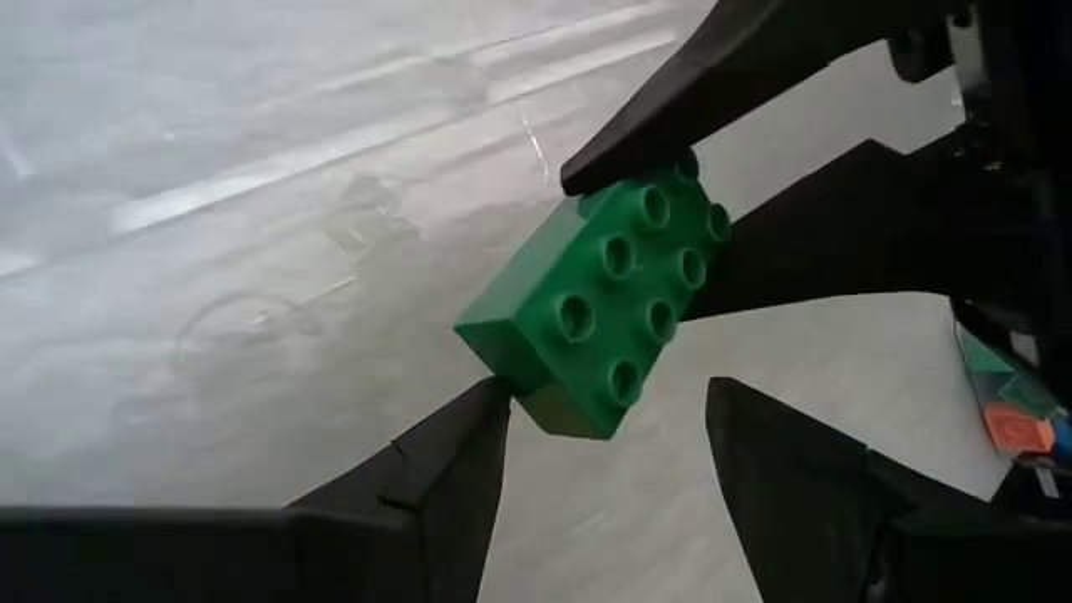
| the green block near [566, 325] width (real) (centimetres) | 3.3 |
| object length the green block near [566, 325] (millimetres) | 56 |
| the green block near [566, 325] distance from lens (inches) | 3.6 |
